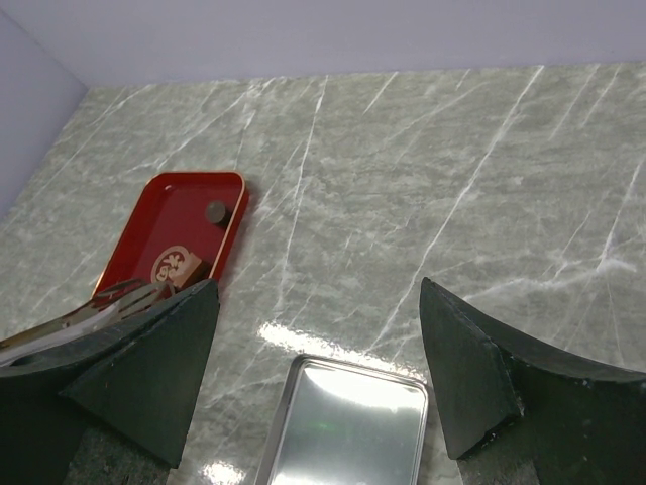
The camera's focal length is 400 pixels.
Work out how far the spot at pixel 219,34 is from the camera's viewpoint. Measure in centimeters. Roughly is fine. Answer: 52 cm.
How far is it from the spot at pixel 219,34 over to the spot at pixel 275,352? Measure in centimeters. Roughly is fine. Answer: 41 cm.
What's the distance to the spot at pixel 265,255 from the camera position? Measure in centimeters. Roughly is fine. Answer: 41 cm.
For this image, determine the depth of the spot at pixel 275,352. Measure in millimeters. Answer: 360 mm.
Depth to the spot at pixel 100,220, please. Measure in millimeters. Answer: 554 mm.
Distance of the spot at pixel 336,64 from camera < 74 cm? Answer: Yes.
